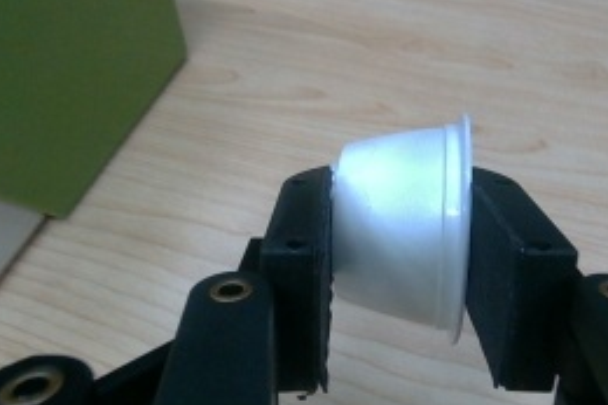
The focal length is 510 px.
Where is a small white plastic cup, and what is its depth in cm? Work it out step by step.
Location: (403, 172)
Endpoints: (402, 134), (402, 317)
Apparent size = 317 - 134 = 183 px
True size: about 3.6 cm
Distance from the camera = focal length * true size / apparent size = 510 * 3.6 / 183 = 10.0 cm
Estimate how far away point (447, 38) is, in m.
0.31
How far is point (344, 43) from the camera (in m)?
0.30
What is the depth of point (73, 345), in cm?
18.5
